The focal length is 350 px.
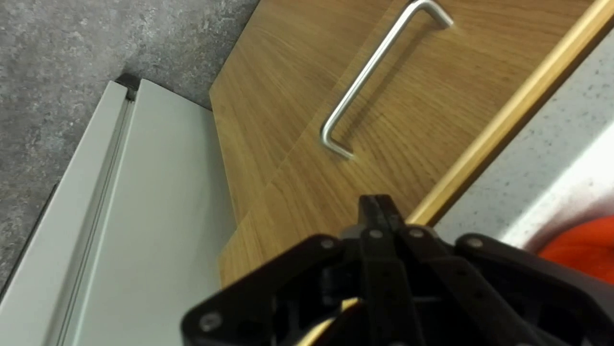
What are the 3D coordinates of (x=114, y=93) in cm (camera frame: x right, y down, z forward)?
(-39.1, -16.2, 71.1)

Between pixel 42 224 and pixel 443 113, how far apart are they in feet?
1.268

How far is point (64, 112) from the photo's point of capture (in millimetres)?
876

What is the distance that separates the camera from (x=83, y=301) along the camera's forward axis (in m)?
0.295

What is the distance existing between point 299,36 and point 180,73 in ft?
1.685

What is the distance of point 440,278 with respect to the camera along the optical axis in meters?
0.096

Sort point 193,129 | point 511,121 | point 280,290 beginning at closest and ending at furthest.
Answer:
point 280,290
point 511,121
point 193,129

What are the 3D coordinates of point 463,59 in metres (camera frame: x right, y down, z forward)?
(0.087, -0.064, 0.199)

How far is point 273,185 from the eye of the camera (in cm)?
33.5

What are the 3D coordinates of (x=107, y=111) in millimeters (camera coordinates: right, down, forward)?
(-359, -111, 629)

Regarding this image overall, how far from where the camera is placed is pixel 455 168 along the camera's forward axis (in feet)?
0.584

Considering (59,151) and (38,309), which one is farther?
(59,151)

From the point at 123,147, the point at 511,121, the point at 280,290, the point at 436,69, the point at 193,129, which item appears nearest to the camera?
the point at 280,290

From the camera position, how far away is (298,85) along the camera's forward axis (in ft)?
1.456

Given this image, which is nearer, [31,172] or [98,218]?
[98,218]

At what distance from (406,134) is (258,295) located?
0.151 m

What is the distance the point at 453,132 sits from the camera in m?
0.186

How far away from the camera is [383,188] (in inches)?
8.37

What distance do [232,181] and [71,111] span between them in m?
0.624

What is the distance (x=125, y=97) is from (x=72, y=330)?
0.615 meters

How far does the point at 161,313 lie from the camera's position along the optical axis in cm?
32.8

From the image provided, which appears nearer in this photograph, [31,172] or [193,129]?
[193,129]

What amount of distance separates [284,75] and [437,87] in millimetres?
319
